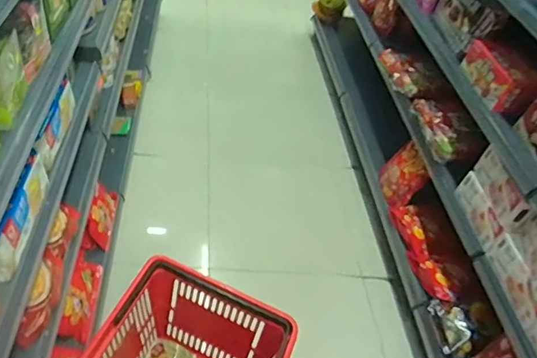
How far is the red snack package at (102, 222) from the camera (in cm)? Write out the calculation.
Opposite edges: (105, 187), (92, 248)
Physical span: about 20.8 cm
Apparent span = sqrt((105 - 92)^2 + (248 - 187)^2) = 62 px
Focal length: about 460 px
Distance from the camera = focal length * physical span / apparent span = 460 * 20.8 / 62 = 154.3 cm
